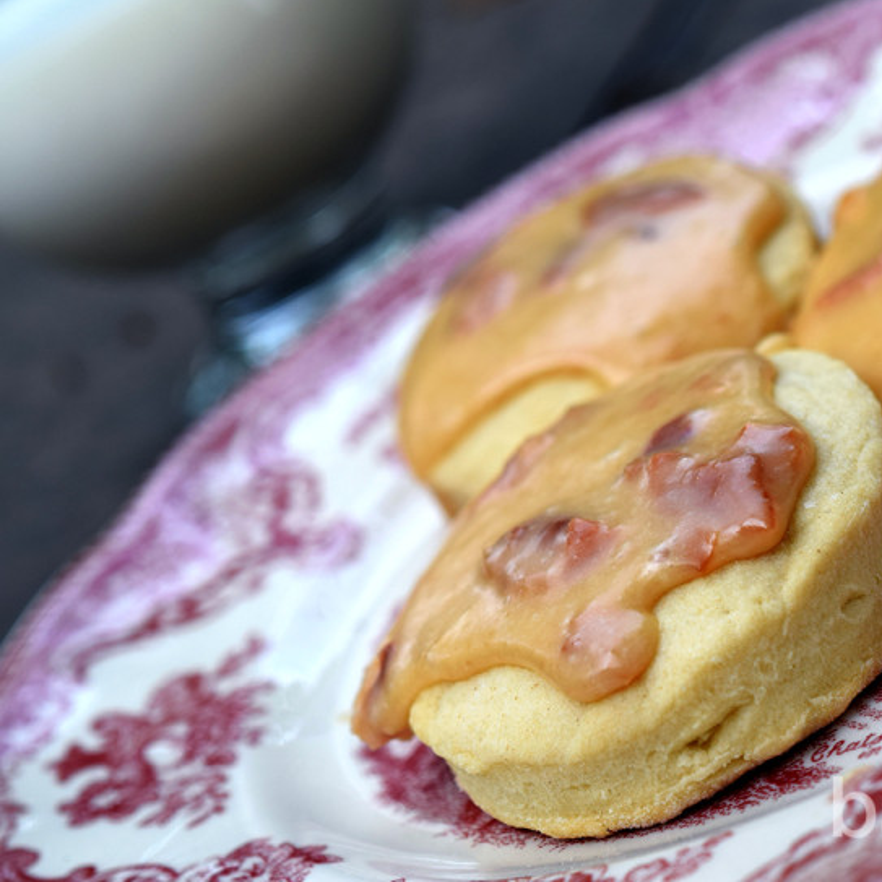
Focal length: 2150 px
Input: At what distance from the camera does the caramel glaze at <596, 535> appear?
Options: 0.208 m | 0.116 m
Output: 0.208 m
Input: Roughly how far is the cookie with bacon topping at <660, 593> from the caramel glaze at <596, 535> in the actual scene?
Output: 0.009 m
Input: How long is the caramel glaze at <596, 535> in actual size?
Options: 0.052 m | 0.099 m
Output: 0.052 m
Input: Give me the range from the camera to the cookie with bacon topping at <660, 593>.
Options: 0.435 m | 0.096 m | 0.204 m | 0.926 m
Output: 0.204 m
